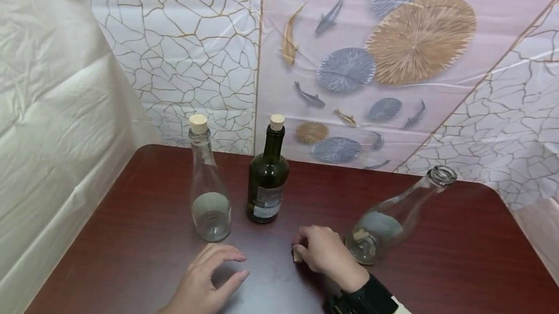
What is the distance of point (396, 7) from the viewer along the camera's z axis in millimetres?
384

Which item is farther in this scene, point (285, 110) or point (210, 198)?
point (285, 110)

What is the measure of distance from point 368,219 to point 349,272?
10.6 cm

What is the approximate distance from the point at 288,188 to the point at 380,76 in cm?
36.2

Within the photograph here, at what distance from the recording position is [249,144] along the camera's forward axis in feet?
2.306

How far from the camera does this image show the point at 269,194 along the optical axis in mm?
486

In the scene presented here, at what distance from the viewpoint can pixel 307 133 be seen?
62.4 centimetres

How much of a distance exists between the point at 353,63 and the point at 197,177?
34.5 cm

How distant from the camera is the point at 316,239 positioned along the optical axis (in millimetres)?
456

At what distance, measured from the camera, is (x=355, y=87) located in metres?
0.502

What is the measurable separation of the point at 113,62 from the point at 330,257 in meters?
0.581

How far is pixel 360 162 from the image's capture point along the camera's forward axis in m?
0.713

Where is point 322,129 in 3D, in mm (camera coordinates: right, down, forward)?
(98, -73, 611)

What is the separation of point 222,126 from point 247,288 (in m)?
0.397

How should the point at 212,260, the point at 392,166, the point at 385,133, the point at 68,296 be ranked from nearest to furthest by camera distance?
the point at 212,260, the point at 68,296, the point at 385,133, the point at 392,166

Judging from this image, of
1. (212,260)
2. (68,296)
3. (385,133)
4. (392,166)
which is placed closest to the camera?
(212,260)

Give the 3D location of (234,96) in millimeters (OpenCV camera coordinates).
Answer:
(-100, -146, 553)

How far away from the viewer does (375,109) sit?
1.786 feet

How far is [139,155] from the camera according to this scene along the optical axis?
71.1 centimetres

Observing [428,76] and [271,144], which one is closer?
[271,144]

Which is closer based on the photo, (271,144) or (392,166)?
(271,144)

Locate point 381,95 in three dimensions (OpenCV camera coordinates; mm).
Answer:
(195, -132, 513)

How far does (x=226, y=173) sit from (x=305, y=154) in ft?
0.796
